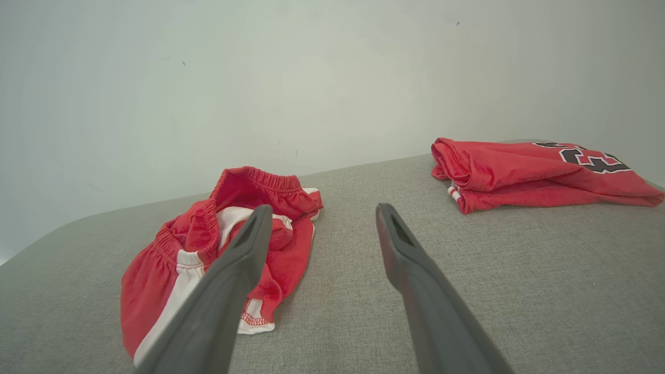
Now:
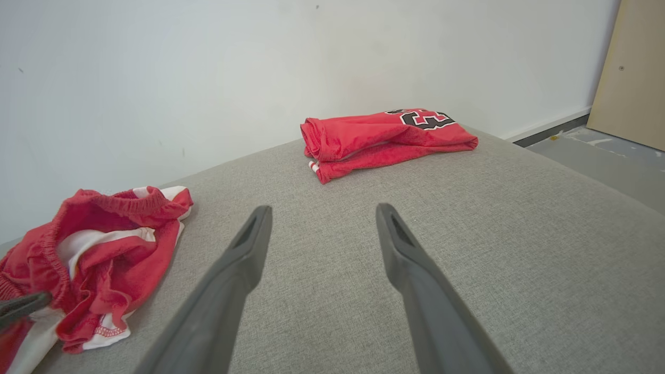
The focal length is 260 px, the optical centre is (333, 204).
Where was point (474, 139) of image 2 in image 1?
[660, 195]
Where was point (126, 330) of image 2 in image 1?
[271, 323]
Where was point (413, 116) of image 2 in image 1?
[575, 154]
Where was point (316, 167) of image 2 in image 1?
[457, 194]
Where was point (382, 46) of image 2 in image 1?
[522, 69]
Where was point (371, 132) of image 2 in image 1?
[532, 166]
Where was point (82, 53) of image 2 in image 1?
[236, 53]
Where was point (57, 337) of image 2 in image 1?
hidden
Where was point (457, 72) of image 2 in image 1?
[605, 106]
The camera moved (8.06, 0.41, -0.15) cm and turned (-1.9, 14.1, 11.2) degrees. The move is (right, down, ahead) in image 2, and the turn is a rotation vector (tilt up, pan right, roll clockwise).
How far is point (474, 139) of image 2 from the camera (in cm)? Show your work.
Match in image 1: (660, 195)
Lens distortion: too large to triangulate
Estimated depth ≈ 31.3 cm
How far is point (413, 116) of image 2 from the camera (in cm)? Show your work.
Match in image 1: (575, 154)
Lens distortion: too large to triangulate
Estimated depth ≈ 35.9 cm
